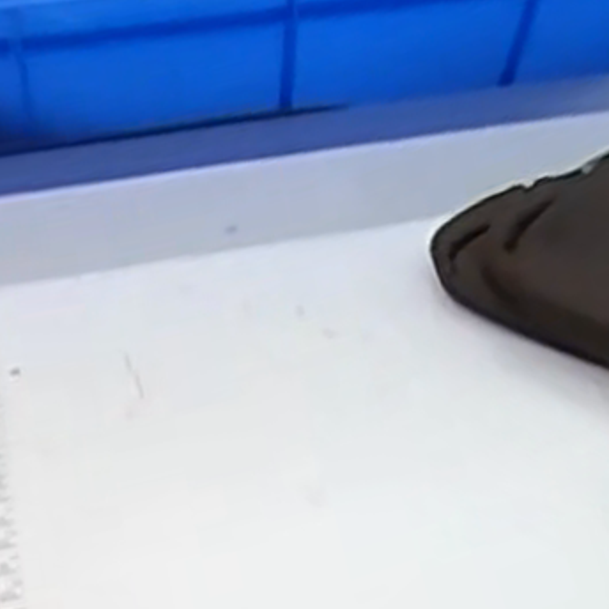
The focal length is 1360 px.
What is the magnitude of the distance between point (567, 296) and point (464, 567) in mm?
114

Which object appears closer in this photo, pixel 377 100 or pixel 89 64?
pixel 89 64

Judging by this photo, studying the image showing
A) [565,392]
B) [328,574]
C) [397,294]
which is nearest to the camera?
[328,574]

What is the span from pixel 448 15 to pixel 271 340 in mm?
205

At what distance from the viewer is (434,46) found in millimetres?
602

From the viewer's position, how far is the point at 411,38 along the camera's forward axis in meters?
0.593

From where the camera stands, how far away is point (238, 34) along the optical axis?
55.9cm

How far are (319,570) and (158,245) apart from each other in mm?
177

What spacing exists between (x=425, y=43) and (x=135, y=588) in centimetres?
31.4

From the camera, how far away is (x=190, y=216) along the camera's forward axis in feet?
1.735

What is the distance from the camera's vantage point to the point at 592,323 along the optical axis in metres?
0.436

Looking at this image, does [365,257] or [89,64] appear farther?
[89,64]

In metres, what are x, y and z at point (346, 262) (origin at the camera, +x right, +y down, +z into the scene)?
(0.015, -0.015, 0.502)

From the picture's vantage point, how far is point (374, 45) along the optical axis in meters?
0.588

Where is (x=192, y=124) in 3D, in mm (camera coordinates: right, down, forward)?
(-49, -78, 591)

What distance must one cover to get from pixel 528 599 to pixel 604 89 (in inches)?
12.89

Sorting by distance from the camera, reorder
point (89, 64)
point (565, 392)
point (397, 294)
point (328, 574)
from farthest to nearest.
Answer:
point (89, 64) → point (397, 294) → point (565, 392) → point (328, 574)

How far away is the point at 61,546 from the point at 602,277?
193mm

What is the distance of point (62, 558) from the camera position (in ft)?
1.250

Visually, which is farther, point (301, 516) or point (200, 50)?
point (200, 50)

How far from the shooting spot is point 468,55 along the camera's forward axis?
2.010 feet

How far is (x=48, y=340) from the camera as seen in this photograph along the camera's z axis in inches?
18.32

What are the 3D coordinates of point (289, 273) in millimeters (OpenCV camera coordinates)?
(-5, -11, 497)
